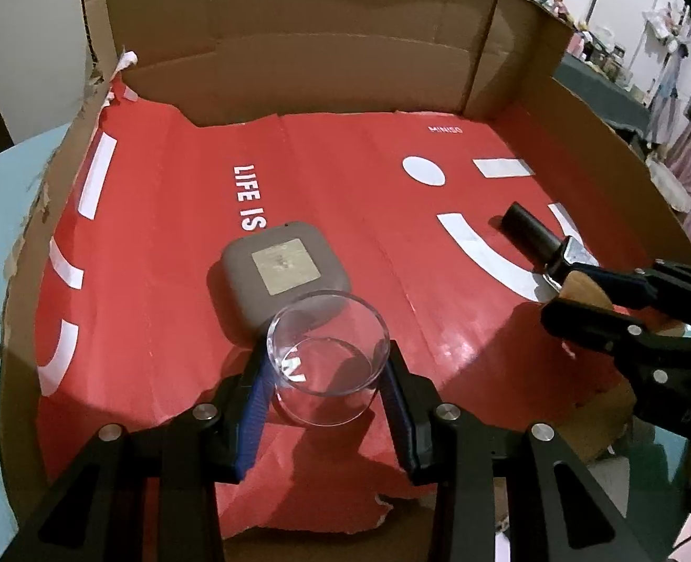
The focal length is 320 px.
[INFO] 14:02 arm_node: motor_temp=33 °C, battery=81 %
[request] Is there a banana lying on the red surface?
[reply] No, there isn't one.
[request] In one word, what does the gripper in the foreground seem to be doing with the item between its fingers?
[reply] Holding
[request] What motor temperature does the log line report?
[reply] 33 °C
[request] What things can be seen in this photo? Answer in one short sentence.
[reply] A clear round cup, a grey rounded case, a black and silver object, black gripper fingers and a cardboard box lined with red printed material.
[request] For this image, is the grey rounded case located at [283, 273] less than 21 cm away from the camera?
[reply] yes
